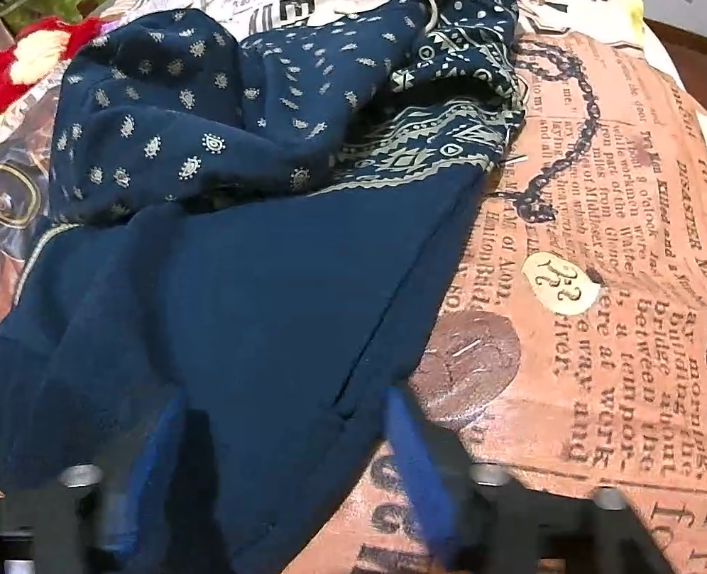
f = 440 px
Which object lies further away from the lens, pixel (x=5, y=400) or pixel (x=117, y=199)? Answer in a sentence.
Out of pixel (x=5, y=400) and pixel (x=117, y=199), the one further from the camera is pixel (x=117, y=199).
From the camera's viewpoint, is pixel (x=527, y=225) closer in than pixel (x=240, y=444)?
no
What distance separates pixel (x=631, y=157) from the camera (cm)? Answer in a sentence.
The distance between the lens and pixel (x=631, y=157) is 22.4 cm.
